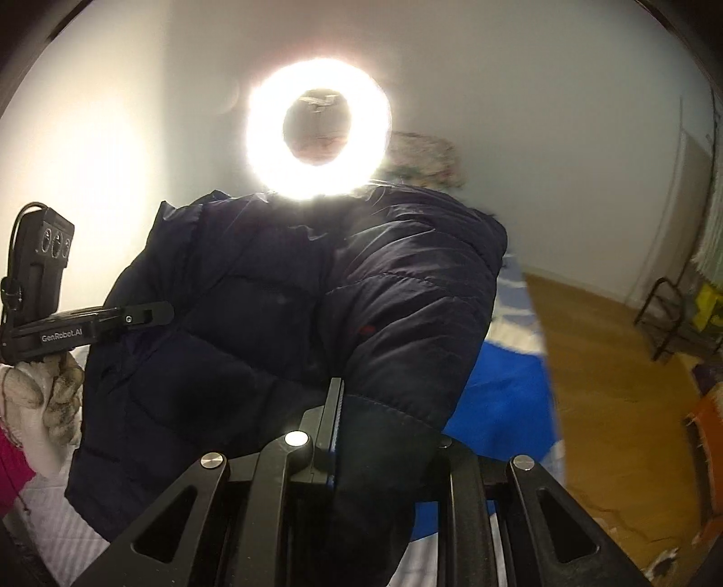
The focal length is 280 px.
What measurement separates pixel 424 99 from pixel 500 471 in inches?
57.78

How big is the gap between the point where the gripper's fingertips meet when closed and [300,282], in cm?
10.6

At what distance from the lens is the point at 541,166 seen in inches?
41.71

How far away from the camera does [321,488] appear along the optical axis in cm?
6.6

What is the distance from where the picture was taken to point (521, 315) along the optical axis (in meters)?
0.60

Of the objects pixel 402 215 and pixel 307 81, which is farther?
pixel 307 81

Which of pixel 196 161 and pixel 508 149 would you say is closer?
pixel 196 161

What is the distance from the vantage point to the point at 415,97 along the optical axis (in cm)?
104.2

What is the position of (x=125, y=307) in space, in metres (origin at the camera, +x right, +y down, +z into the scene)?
(-0.179, -0.003, 0.152)

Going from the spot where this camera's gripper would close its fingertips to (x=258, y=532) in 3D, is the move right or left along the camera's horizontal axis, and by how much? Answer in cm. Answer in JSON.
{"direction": "left", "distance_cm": 2.5}

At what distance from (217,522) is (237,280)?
0.17 metres

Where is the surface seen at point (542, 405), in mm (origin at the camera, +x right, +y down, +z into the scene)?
(200, 105, 254)

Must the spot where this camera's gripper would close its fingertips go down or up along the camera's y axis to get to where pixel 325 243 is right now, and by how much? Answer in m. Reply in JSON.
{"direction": "up", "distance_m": 0.090}

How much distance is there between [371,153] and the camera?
44.0cm

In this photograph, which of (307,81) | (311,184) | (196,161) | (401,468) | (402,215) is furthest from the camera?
(196,161)

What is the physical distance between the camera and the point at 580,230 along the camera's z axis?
3.827 feet

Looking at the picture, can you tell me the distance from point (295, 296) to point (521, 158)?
1.43 metres

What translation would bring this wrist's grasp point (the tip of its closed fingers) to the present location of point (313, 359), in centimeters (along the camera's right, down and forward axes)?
(-3.4, -0.5, 5.0)

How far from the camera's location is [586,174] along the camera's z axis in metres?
0.97

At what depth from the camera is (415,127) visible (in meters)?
1.14

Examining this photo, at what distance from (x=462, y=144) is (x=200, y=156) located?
114.7 cm

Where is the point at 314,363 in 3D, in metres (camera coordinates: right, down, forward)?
(-0.033, 0.034, 0.177)

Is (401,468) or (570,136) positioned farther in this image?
(570,136)

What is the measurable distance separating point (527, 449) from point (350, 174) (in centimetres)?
50.9

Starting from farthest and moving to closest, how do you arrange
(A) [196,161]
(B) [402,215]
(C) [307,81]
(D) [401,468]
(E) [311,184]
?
(A) [196,161] → (E) [311,184] → (C) [307,81] → (B) [402,215] → (D) [401,468]

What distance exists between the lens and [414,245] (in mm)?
182

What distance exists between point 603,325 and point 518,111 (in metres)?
1.19
